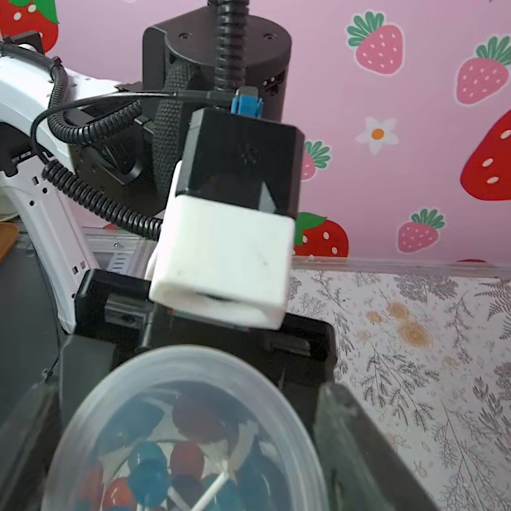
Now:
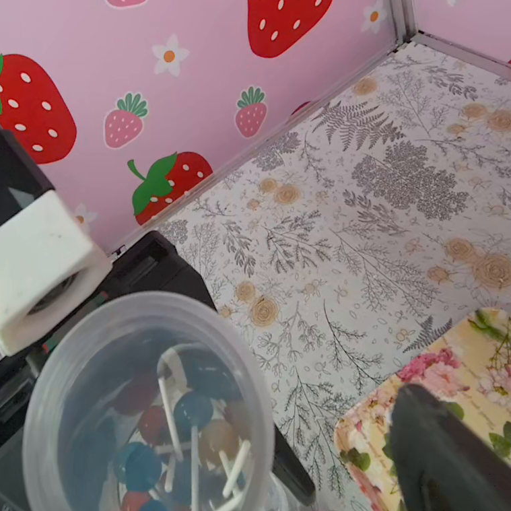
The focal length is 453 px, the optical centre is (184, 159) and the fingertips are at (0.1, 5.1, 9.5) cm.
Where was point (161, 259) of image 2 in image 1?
[317, 359]
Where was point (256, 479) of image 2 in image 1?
out of view
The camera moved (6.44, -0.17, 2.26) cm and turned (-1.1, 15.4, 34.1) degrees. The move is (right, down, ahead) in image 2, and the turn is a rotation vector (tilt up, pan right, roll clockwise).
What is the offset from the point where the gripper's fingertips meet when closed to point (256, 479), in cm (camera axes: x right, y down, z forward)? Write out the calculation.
Match in image 1: out of view, so can't triangulate
Depth ≈ 10.6 cm
Right of the camera ≈ 1.7 cm
Down from the camera ≈ 7.0 cm
Offset = (right, down, depth) − fingertips = (1.7, 7.0, 10.6) − (0.1, 5.1, 9.5) = (1.6, 1.9, 1.1) cm
Would closing now pinch that exact spot? no
